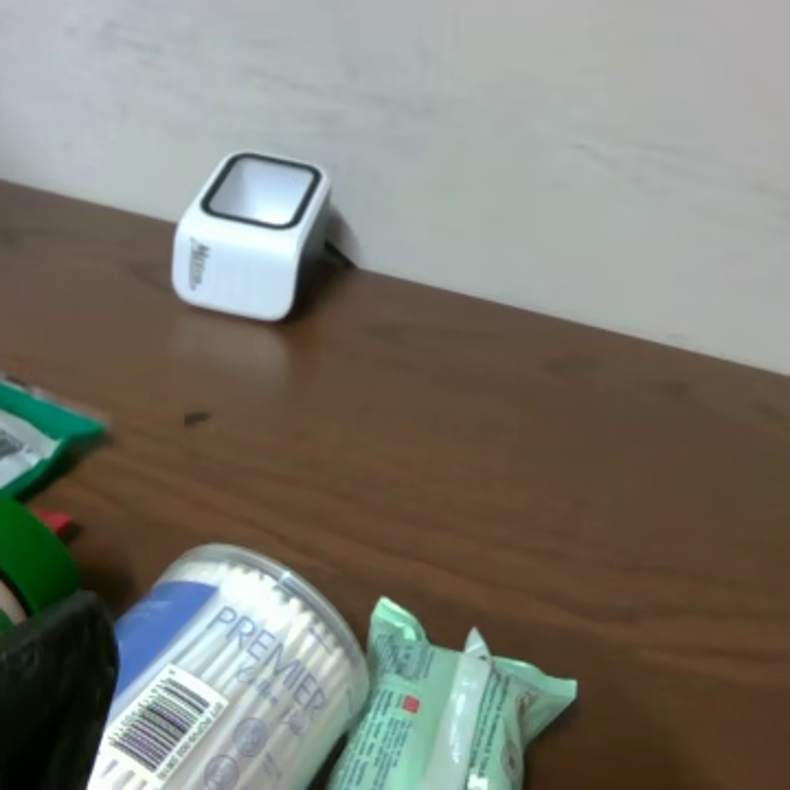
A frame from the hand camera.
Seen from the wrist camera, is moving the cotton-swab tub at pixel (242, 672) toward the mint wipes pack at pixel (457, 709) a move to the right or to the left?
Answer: right
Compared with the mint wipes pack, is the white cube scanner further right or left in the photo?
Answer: left
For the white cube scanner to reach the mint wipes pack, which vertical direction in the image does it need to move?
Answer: down
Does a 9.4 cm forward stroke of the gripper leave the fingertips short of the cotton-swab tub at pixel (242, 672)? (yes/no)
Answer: No
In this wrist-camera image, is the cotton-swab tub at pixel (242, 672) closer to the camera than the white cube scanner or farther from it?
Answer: closer
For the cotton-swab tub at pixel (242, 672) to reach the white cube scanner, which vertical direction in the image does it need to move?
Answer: up
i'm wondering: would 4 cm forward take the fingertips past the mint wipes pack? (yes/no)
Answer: No
